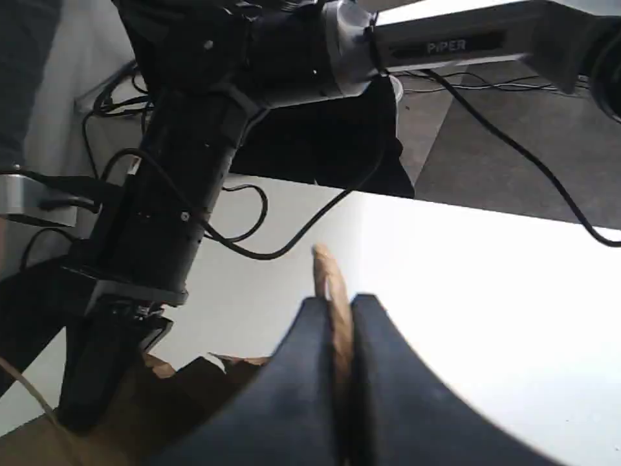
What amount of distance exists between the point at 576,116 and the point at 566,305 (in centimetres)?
161.8

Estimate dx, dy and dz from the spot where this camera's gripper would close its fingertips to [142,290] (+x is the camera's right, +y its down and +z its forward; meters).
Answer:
(-0.101, 0.010, 0.216)

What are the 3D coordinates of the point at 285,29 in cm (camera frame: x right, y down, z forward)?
(-1.5, -12.2, 34.4)

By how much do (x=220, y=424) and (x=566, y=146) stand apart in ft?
6.76

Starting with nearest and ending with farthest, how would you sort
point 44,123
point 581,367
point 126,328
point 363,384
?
point 363,384 < point 126,328 < point 581,367 < point 44,123

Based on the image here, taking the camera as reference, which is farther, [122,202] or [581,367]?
[581,367]

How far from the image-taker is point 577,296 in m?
0.64

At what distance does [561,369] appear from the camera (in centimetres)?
58.1

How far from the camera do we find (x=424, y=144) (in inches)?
80.78

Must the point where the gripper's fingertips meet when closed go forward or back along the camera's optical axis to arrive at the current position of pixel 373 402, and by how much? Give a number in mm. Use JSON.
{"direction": "back", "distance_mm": 44}

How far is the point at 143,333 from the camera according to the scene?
345mm

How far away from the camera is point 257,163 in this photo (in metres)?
0.97

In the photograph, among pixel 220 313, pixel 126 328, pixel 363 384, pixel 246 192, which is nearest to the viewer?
pixel 363 384

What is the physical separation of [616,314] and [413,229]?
10.06 inches

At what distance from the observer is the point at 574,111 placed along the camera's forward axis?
205.6 cm

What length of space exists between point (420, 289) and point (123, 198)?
1.383 feet

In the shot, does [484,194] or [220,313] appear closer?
[220,313]

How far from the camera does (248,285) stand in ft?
2.44

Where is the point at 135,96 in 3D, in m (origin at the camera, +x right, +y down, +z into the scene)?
(-0.421, -0.329, 1.409)

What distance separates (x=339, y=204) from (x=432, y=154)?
4.157ft

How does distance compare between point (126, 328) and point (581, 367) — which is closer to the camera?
point (126, 328)

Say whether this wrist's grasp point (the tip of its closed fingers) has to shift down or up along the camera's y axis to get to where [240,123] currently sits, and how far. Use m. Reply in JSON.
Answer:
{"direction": "up", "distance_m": 0.094}

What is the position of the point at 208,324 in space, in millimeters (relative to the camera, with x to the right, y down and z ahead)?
(-122, 109, 712)

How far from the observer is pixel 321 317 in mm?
106

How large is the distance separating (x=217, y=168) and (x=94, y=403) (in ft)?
0.50

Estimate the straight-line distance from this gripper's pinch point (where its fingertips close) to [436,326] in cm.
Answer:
54.5

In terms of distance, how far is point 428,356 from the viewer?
620 mm
